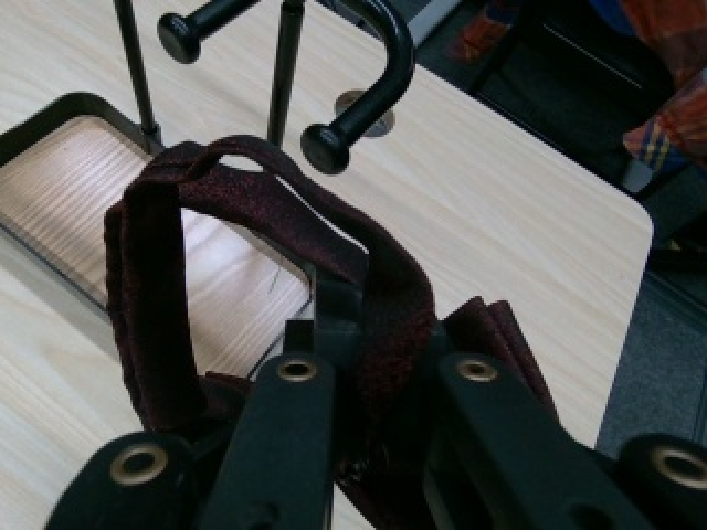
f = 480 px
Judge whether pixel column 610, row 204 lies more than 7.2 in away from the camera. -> Yes
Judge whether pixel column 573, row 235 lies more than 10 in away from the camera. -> Yes
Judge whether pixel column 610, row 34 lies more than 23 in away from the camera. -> Yes
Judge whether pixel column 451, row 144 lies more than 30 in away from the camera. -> No
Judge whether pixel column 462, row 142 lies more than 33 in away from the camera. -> No
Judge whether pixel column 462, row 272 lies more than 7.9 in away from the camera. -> Yes
